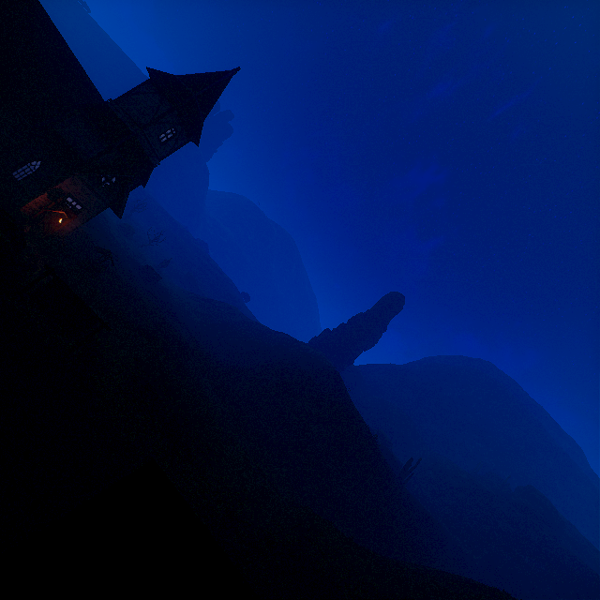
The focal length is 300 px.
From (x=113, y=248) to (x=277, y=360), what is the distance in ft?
94.8

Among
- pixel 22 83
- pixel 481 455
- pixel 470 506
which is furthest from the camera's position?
pixel 481 455

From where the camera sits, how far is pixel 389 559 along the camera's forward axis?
69.2 ft

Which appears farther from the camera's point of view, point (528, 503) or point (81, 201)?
point (528, 503)

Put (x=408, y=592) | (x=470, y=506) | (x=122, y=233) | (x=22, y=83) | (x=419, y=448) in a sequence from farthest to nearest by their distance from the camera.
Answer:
(x=419, y=448), (x=122, y=233), (x=470, y=506), (x=22, y=83), (x=408, y=592)

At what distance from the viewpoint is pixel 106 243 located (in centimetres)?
3859

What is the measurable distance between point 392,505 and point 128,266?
4544 cm

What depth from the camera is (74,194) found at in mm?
20406

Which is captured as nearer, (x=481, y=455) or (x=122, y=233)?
(x=122, y=233)

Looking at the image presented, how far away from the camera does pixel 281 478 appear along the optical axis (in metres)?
27.8

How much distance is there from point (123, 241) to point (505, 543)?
77.9 meters

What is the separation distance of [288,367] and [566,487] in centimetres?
8977

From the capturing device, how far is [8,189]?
18.7m

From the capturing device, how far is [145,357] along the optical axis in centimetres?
2128

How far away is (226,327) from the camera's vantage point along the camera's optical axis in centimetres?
5969

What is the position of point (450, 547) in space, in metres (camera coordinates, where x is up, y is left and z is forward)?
(-32.26, -19.58, 39.03)

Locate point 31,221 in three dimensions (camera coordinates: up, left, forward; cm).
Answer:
(508, 1744, 1948)

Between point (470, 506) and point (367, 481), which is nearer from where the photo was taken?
point (367, 481)

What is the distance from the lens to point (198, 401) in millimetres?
23906

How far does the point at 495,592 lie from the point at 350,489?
13689mm

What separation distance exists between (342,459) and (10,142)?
38.6 metres

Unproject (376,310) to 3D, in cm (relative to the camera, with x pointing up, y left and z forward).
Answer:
(-281, -1993, 7825)

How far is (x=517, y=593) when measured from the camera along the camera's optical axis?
36.8 m
